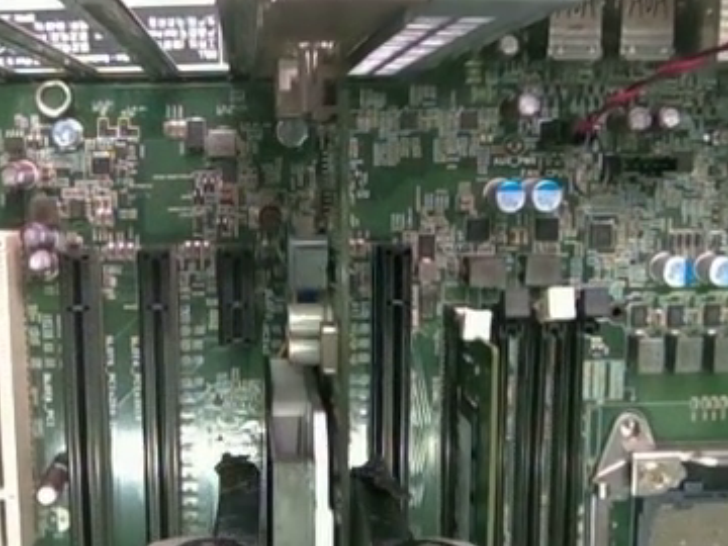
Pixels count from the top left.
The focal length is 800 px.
What's the distance from my viewpoint to the spot at [676, 261]? Give it in m. around 0.220 m
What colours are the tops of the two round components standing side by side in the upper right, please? Their tops are blue and silvery white.
camera to the CPU socket at [726, 528] distance pls
Give it in m. around 0.239 m
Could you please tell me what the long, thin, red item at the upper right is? It looks like a wire or cable.
If you measured straight from the CPU socket at [726, 528] to the green motherboard at [189, 255] with a ruler, what would you get? Give it in m. around 0.169 m
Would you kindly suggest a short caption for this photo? Close-up of a computer motherboard
Along the viewing direction, how far away is the green motherboard at [189, 255]? Give it in m. around 0.207 m
